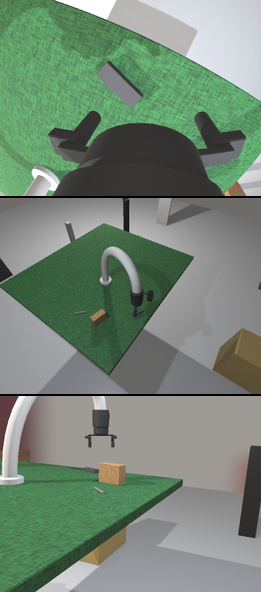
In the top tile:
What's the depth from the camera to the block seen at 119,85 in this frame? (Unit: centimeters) From the look of it, the block seen at 119,85 is 22.1 centimetres from the camera.
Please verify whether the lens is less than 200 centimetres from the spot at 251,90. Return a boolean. true
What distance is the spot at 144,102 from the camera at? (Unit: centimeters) The depth of the spot at 144,102 is 24.5 centimetres.
